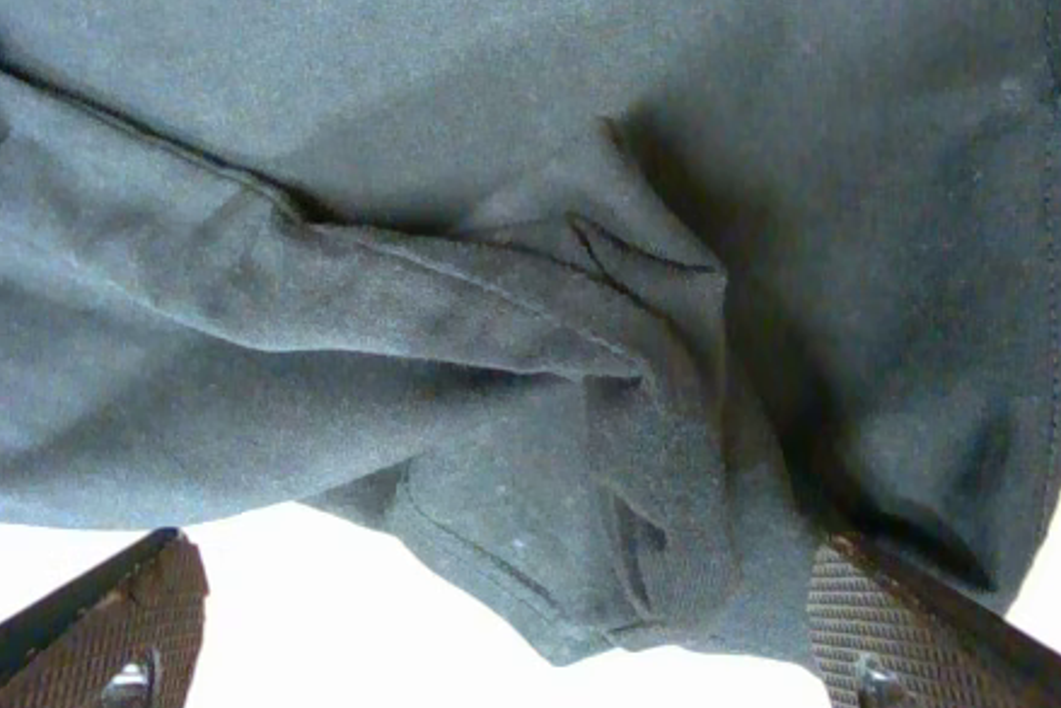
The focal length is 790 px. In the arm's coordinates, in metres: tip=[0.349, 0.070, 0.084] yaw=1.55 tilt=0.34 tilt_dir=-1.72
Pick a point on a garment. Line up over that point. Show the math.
Garment: pixel (552, 209)
Going straight down, the gripper lands at: (624, 339)
Offset right in the image ≈ -0.019 m
Offset up in the image ≈ 0.021 m
Image right, in the arm's axes = (cos(yaw), sin(yaw)) = (cos(1.55), sin(1.55)) = (0.021, 1.000)
Image up, in the arm's axes = (-sin(yaw), cos(yaw)) = (-1.000, 0.021)
Move = offset right * image right + offset up * image up = -0.019 * (0.021, 1.000) + 0.021 * (-1.000, 0.021) = (-0.021, -0.019) m
Target = tip + move = (0.349, 0.070) + (-0.021, -0.019) = (0.328, 0.051) m
Distance to move = sqrt((-0.021)^2 + (-0.019)^2) = 0.028 m
Lined up before moving (within 0.02 m)? 0.028 >= 0.02, so no
